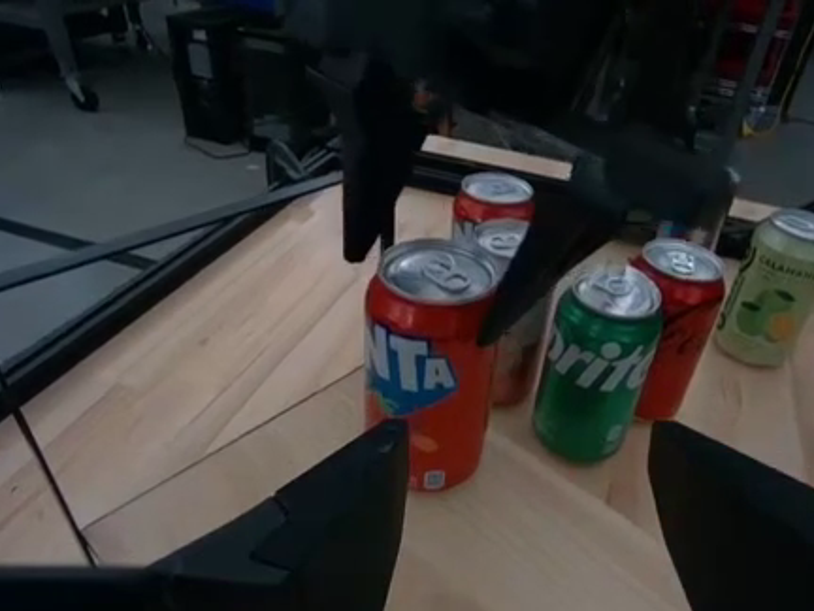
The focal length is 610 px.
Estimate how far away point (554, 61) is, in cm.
18.5
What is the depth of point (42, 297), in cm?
191.8
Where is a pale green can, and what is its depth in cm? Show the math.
Pixel: (773, 285)
Endpoints: (738, 361), (812, 213)
Span in pixels = sqrt((812 - 738)^2 + (361 - 213)^2) = 165 px
Physical span: about 13.3 cm
Depth = focal length * physical span / span in pixels = 610 * 13.3 / 165 = 49.2 cm
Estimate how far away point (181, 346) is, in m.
0.475
